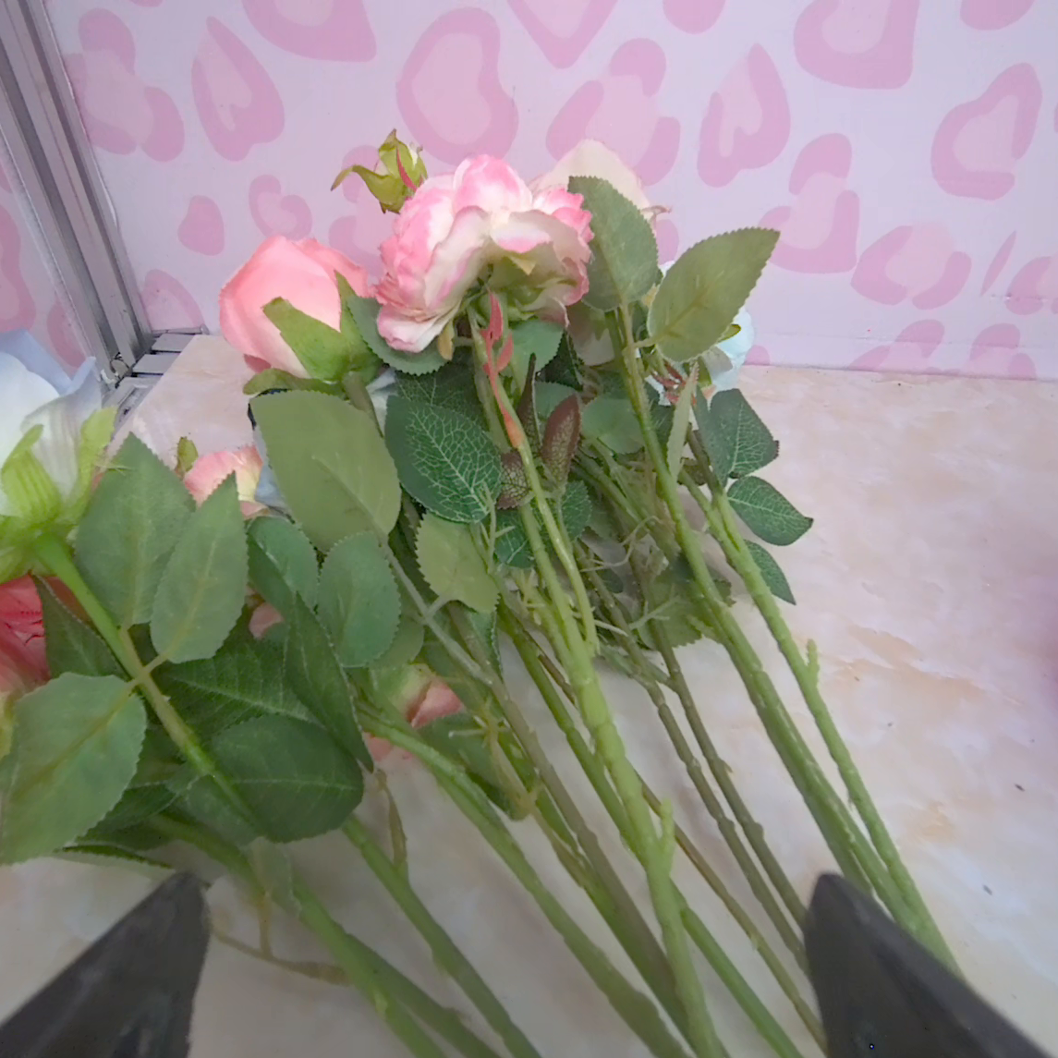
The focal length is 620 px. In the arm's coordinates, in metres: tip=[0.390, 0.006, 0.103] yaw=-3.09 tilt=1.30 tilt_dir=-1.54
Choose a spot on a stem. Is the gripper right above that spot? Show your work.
Stem: at (445, 953)
Spot straight below the gripper: (488, 1047)
Offset right in the image ≈ -0.012 m
Offset up in the image ≈ 0.018 m
Image right, in the arm's axes = (cos(yaw), sin(yaw)) = (cos(-3.09), sin(-3.09)) = (-0.999, -0.052)
Image up, in the arm's axes = (-sin(yaw), cos(yaw)) = (0.052, -0.999)
Move = offset right × image right + offset up × image up = -0.012 × (-0.999, -0.052) + 0.018 × (0.052, -0.999) = (0.013, -0.017) m
New position = tip + move = (0.390, 0.006) + (0.013, -0.017) = (0.403, -0.011) m
Distance to move = √(0.013² + (-0.017)²) = 0.021 m
Lined up (within 0.02 m)? 0.021 ≥ 0.02, so no
